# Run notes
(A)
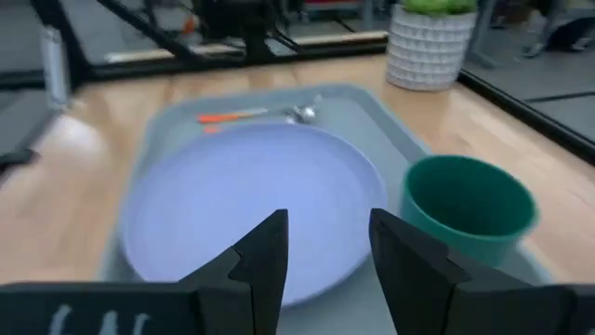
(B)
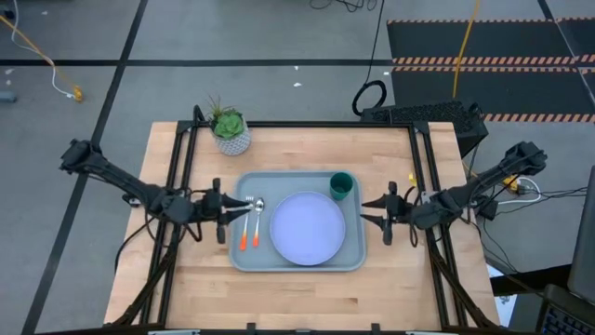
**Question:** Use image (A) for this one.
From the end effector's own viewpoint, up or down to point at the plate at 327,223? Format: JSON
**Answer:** {"result": "down"}

